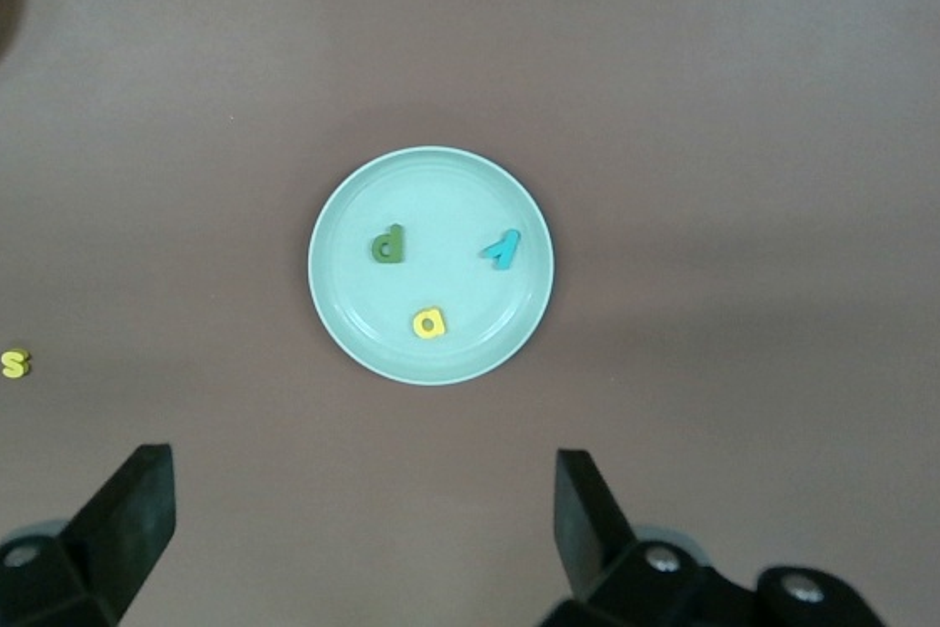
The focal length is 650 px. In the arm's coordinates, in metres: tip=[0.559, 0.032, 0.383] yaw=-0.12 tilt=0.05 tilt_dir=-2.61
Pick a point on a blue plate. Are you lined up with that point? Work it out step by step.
Blue plate: at (429, 250)
Where the gripper would land: (412, 233)
Gap right in the image ≈ 0.014 m
Gap up in the image ≈ -0.014 m
Image right, in the arm's axes = (cos(yaw), sin(yaw)) = (cos(-0.12), sin(-0.12)) = (0.993, -0.120)
Image up, in the arm's axes = (-sin(yaw), cos(yaw)) = (0.120, 0.993)
Move = gap right · image right + gap up · image up = 0.014 · (0.993, -0.120) + (-0.014) · (0.120, 0.993) = (0.012, -0.016) m
New position = tip + move = (0.559, 0.032) + (0.012, -0.016) = (0.571, 0.016) m
Length of the move = √(0.012² + (-0.016)²) = 0.02000 m
Lined up (within 0.02 m)? 0.02000 ≥ 0.02, so no
